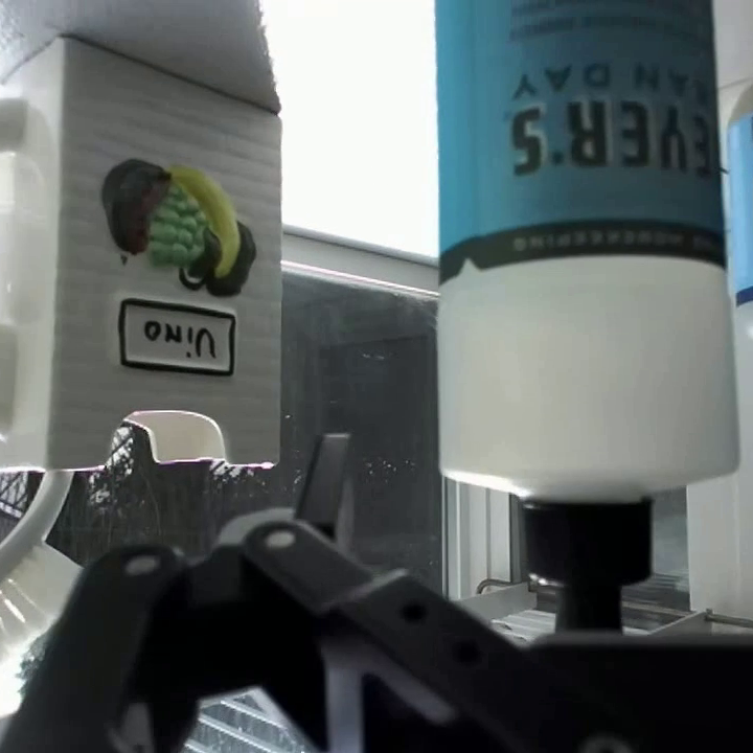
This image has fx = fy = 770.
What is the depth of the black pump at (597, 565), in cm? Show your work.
Real size ≈ 2.5 cm
Edge pixels: (529, 565), (651, 565)
Apparent size = 651 − 529 = 122 px
Depth = focal length × real size / apparent size = 770 × 2.5 / 122 = 15.8 cm
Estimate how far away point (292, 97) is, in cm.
36.8
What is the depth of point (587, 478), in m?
0.148
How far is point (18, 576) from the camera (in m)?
0.288
